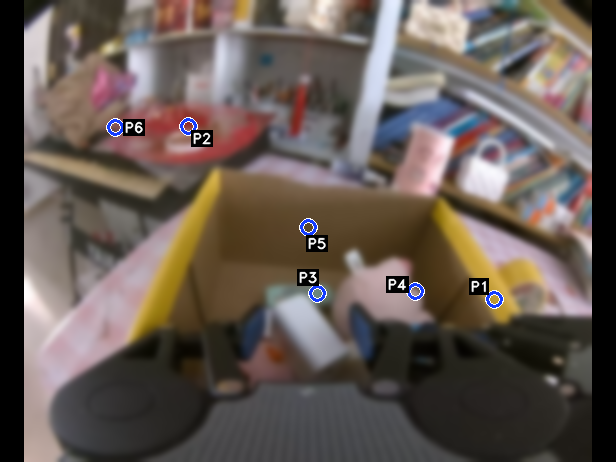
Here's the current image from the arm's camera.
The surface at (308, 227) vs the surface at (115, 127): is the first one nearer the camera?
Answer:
yes
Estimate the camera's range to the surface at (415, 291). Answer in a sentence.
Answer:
Along the camera's viewing axis, the surface at (415, 291) is 21.9 centimeters out.
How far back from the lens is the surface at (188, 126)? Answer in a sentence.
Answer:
The camera is separated from the surface at (188, 126) by 50.0 centimeters.
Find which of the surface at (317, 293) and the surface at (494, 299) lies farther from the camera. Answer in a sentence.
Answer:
Of the pair the surface at (317, 293) and the surface at (494, 299), the one farther out is the surface at (317, 293).
